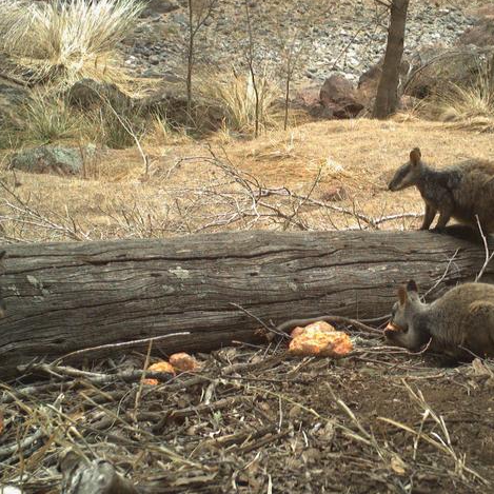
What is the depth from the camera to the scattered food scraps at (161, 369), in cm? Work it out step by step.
Opposite edges: (142, 383), (172, 366)
Actual size parallel to the image plane: about 21.4 cm
Apparent size = sqrt((172 - 142)^2 + (383 - 366)^2) = 34 px
Focal length: about 780 px
Depth = focal length * actual size / apparent size = 780 * 21.4 / 34 = 490.9 cm
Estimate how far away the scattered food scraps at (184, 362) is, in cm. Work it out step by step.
Opposite edges: (169, 364), (197, 360)
Actual size parallel to the image plane: about 17.8 cm
Apparent size = sqrt((197 - 169)^2 + (364 - 360)^2) = 28 px
Depth = focal length * actual size / apparent size = 780 * 17.8 / 28 = 495.9 cm
